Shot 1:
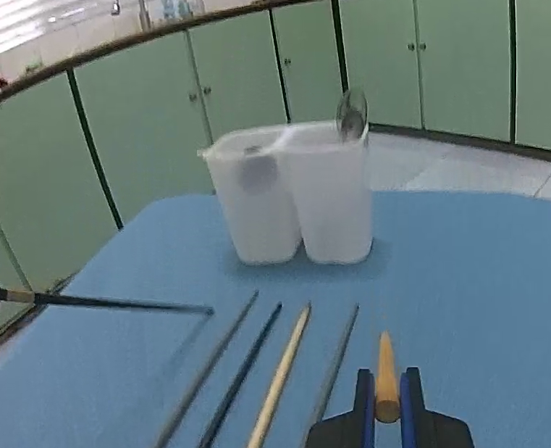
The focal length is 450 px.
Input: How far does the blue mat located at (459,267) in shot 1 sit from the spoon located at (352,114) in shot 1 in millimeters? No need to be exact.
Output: 175 millimetres
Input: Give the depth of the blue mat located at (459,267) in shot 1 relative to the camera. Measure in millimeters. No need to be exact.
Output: 386 millimetres
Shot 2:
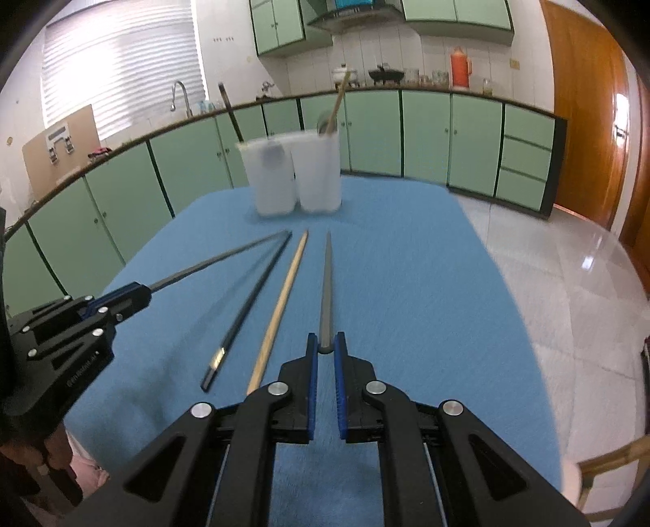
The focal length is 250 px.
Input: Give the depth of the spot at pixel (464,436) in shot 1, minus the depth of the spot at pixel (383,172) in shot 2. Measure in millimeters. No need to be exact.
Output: -1789 millimetres
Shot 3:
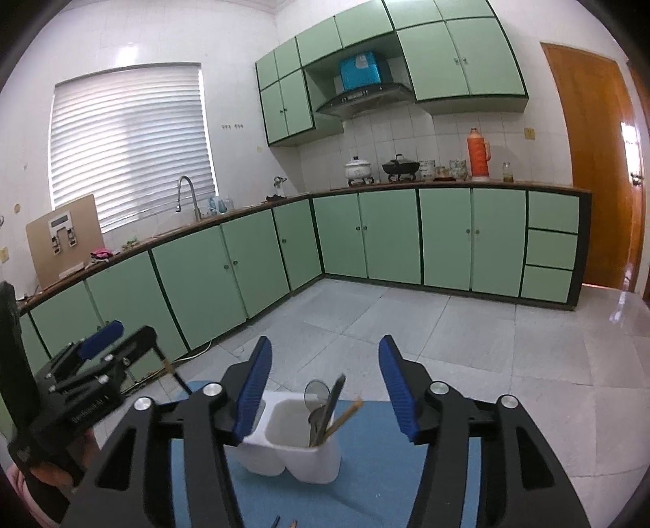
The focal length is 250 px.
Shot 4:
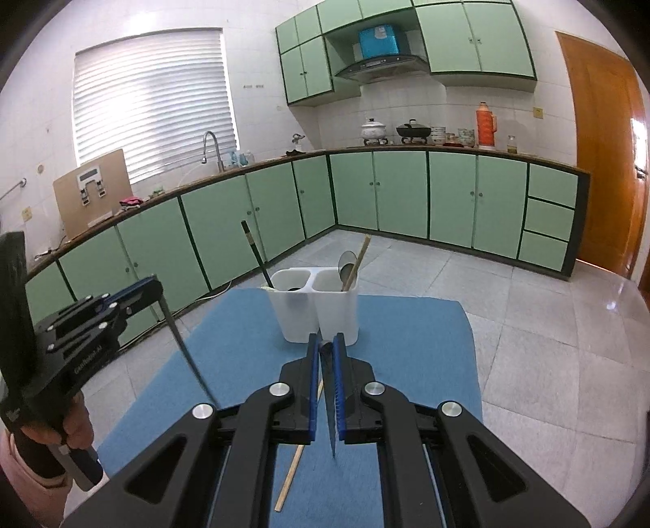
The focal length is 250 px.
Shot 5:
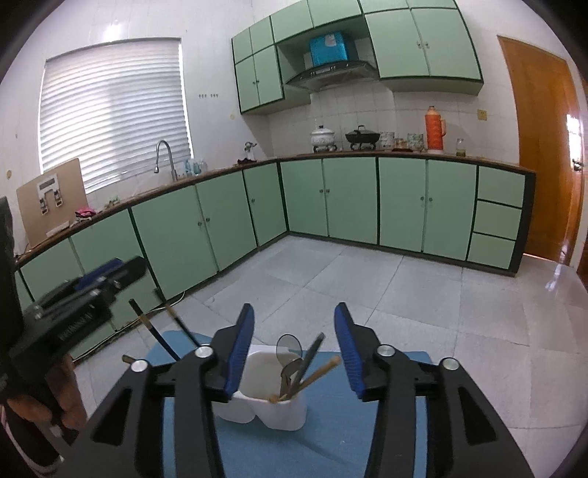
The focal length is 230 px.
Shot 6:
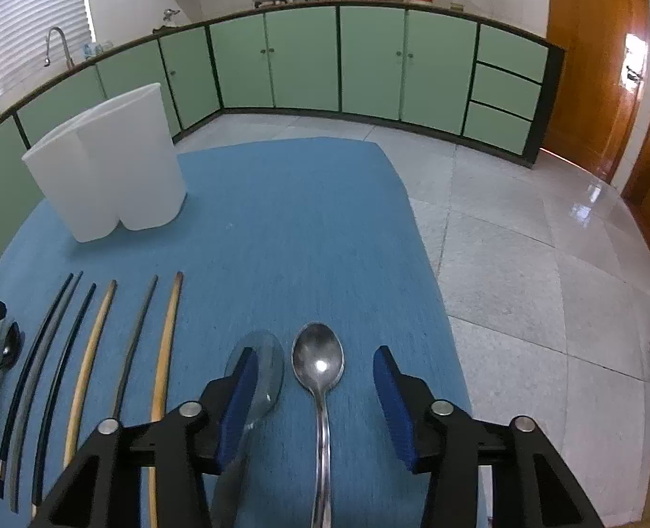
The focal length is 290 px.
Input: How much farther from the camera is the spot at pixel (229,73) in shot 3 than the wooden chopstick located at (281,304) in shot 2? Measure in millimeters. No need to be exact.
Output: 1505 millimetres
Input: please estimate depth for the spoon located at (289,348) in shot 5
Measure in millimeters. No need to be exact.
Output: 239 millimetres
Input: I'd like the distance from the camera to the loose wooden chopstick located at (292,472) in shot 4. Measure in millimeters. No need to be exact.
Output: 239 millimetres
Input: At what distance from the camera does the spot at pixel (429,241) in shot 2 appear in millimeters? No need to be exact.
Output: 297 millimetres
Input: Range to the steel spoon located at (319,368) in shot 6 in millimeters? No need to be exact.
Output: 147 millimetres
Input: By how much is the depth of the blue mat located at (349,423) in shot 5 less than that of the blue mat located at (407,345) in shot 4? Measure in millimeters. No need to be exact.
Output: 164 millimetres
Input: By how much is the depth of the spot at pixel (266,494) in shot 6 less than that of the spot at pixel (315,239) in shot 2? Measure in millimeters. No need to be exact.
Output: 222 millimetres
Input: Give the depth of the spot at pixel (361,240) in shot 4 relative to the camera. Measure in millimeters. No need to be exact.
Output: 2158 millimetres
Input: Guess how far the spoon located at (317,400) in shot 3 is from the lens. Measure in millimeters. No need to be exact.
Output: 248 millimetres
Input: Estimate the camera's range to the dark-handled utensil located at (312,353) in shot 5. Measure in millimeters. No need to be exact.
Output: 153 millimetres
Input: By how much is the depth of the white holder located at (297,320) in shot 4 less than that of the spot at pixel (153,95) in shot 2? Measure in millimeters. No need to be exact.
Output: 765 millimetres
